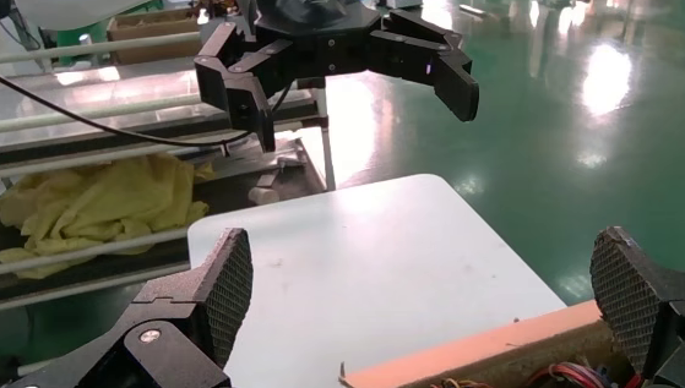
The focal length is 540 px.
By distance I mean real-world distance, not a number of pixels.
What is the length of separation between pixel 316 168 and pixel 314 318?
1088mm

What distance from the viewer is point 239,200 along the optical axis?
1709 mm

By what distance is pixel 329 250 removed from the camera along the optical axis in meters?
0.986

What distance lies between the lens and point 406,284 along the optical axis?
0.888 m

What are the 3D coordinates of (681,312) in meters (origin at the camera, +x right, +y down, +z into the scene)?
(0.068, 0.024, 0.100)

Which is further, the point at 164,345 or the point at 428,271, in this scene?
the point at 428,271

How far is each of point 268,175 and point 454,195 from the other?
0.865 metres

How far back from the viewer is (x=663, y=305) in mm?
105

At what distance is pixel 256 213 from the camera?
1116mm

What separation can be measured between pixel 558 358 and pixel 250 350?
481mm

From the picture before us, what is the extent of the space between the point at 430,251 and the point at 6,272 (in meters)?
0.985

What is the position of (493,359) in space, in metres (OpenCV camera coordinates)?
(0.126, 0.138, 0.432)

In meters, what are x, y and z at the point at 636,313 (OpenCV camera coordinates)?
(0.068, 0.028, 0.117)

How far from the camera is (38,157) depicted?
46.06 inches

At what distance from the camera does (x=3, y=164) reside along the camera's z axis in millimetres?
1160

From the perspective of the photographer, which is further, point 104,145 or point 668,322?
point 104,145

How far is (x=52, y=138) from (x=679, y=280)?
125.7cm

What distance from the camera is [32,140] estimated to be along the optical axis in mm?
1163

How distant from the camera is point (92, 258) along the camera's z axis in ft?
4.560

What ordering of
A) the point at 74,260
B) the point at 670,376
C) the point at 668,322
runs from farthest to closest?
the point at 74,260, the point at 668,322, the point at 670,376

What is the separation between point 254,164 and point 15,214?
0.740m

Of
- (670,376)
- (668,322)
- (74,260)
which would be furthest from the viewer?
(74,260)

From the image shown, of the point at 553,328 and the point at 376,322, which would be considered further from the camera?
the point at 376,322
